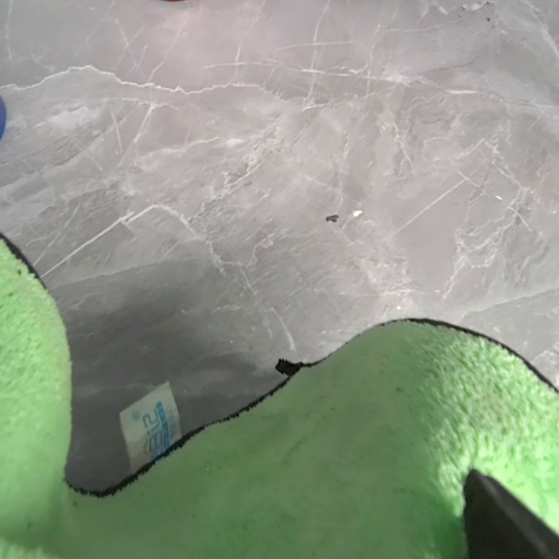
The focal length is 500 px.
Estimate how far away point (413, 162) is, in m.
0.344
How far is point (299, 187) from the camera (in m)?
0.331
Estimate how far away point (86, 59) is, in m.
0.346
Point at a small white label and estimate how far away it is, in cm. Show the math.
Pixel: (150, 418)
Edge pixels: (126, 441), (177, 410)
Apparent size = √((177 − 126)² + (441 − 410)²) = 60 px
Real size ≈ 3.1 cm
Distance from the camera = focal length × real size ÷ apparent size = 500 × 3.1 ÷ 60 = 25.8 cm
